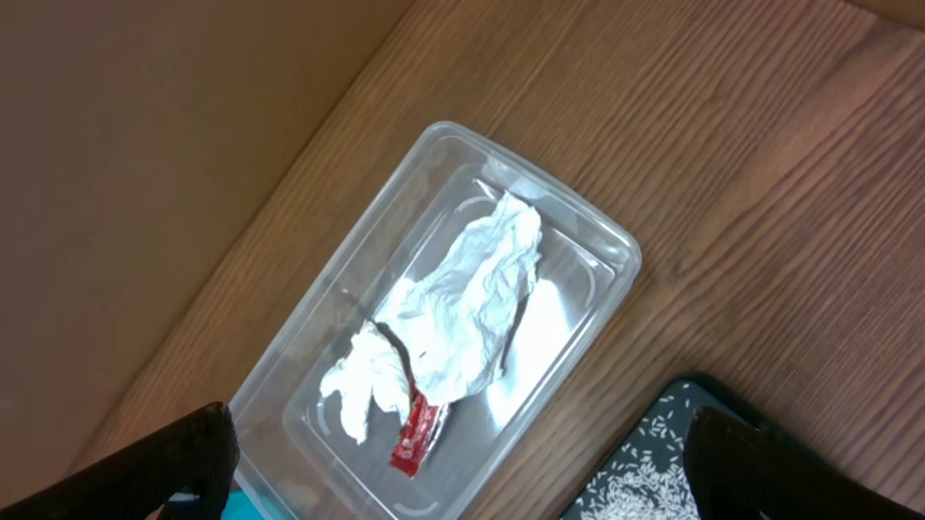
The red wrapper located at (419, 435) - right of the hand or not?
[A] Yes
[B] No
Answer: [B]
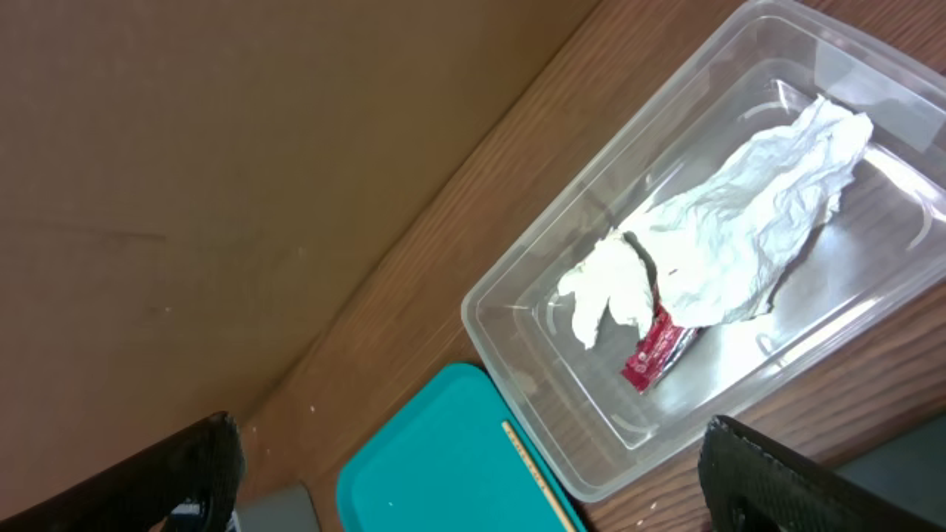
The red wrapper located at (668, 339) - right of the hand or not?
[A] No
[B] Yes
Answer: [B]
